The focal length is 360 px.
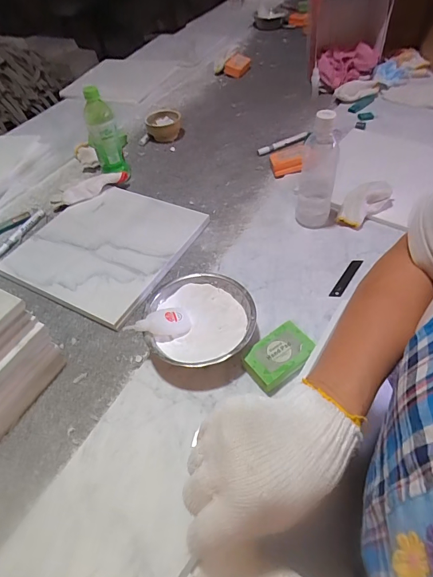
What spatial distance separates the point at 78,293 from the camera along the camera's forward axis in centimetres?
63.4

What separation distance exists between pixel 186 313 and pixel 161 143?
2.090 feet

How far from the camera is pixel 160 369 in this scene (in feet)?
1.75

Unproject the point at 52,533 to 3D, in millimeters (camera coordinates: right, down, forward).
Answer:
(-180, 269, 399)

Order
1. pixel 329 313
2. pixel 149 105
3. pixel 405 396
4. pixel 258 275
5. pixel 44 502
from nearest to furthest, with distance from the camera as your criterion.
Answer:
pixel 405 396 < pixel 44 502 < pixel 329 313 < pixel 258 275 < pixel 149 105

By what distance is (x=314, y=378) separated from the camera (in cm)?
28.5

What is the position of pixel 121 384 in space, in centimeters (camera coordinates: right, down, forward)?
(-14.0, 14.2, 53.6)

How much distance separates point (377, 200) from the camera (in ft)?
2.25

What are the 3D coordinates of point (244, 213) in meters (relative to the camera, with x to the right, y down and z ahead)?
(0.059, -0.157, 0.765)

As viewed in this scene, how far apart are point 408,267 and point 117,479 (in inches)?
15.89

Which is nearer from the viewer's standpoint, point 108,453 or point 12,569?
point 12,569

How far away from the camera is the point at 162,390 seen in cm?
51.6

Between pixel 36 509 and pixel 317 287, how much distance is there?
49.2cm

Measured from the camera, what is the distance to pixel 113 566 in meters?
0.38

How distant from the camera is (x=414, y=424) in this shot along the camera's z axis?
226 millimetres

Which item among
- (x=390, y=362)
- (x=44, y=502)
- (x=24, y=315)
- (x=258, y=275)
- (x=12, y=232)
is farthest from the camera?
(x=12, y=232)

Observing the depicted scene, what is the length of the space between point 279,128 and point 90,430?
0.86 metres

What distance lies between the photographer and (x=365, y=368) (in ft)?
0.94

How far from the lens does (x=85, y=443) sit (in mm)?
476

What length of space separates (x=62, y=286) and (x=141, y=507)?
392 mm

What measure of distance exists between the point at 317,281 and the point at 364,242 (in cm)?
13.8

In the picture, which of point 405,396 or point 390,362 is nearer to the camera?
point 405,396
